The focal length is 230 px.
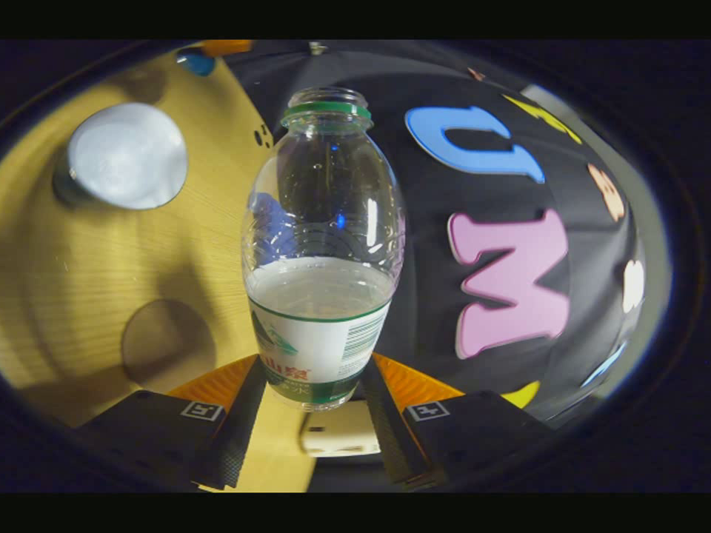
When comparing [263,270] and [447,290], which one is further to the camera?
[447,290]

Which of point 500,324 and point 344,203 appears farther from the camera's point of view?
point 500,324

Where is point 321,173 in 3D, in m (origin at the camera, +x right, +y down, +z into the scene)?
(-0.010, -0.037, 0.071)

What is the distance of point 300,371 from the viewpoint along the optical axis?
9.6 cm

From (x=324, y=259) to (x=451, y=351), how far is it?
0.524 metres

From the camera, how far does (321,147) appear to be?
0.070 meters

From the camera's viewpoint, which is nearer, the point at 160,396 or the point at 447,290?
the point at 160,396

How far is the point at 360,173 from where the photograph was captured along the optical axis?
74mm

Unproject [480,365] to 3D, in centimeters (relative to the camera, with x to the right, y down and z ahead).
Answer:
(34.6, 27.3, 45.2)

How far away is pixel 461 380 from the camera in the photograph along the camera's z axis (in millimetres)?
458

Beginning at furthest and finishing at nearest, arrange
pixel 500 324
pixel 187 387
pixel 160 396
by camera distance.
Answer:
1. pixel 500 324
2. pixel 187 387
3. pixel 160 396

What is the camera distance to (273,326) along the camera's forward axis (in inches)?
3.37

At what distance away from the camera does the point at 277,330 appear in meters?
0.086

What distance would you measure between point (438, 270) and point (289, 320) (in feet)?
1.529

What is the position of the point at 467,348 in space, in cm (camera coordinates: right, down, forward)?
(29.2, 21.6, 46.5)

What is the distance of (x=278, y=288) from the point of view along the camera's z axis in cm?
7.9

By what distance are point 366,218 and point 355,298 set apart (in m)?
0.034

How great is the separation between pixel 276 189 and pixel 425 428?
4.56 inches

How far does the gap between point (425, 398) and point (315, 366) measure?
0.191 feet

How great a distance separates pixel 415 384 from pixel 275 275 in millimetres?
94

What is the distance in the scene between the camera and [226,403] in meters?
0.067

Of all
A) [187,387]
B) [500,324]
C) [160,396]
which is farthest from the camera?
[500,324]

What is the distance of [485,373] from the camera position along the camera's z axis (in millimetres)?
444
